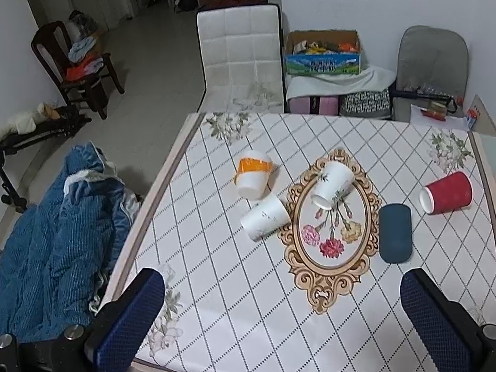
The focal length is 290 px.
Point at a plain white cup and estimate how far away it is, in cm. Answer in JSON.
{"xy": [264, 215], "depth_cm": 55.1}
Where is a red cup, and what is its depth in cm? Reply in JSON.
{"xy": [447, 192], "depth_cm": 53.8}
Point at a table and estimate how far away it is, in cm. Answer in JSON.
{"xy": [259, 335], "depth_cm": 46.8}
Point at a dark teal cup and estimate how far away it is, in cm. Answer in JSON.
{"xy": [396, 239], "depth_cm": 49.9}
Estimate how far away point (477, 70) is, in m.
1.084
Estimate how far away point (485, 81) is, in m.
1.020
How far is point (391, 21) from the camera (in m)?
1.134
